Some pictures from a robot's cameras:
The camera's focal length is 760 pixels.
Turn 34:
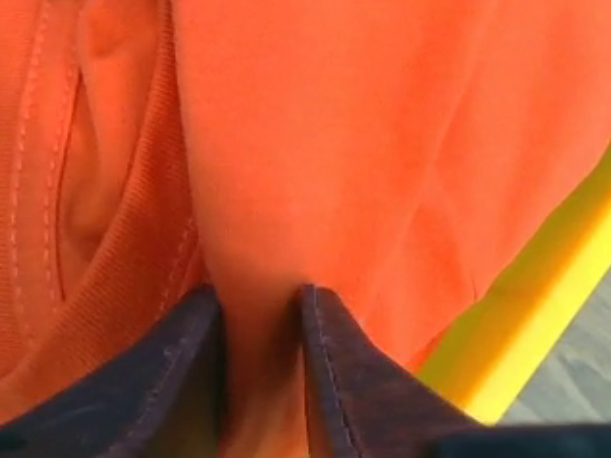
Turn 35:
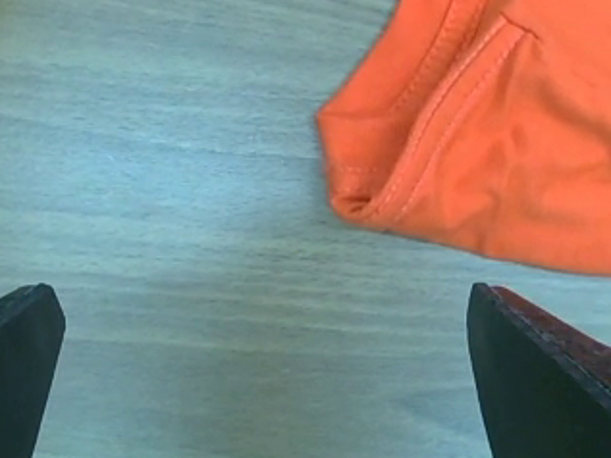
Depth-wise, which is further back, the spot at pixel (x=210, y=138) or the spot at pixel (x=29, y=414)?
spot at pixel (x=210, y=138)

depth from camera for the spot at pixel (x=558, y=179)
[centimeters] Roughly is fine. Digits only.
25

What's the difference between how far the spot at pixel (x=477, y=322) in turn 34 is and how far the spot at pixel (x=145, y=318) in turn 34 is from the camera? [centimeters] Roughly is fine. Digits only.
8

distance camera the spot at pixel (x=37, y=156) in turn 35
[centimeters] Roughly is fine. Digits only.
25

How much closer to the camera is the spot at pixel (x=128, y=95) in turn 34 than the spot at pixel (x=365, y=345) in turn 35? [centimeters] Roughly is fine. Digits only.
11

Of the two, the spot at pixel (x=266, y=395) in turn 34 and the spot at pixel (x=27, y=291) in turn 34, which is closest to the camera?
spot at pixel (x=266, y=395) in turn 34

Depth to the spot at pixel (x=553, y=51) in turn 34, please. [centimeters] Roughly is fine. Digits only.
18

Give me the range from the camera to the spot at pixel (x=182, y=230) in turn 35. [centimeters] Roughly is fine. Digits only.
25

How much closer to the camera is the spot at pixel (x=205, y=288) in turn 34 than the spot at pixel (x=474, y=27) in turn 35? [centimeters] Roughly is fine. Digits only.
11

